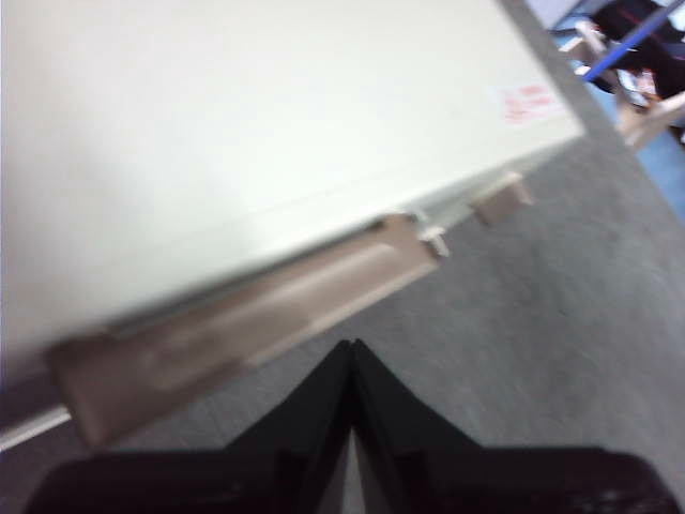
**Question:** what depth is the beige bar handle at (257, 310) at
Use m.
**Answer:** roughly 0.153 m

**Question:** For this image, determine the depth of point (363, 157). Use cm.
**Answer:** roughly 18.6 cm

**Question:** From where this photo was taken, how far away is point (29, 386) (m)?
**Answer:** roughly 0.150 m

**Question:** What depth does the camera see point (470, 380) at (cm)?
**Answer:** roughly 43.8 cm

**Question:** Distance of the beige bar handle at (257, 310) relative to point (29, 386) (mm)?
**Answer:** roughly 73 mm

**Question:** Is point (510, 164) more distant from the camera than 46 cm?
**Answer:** no

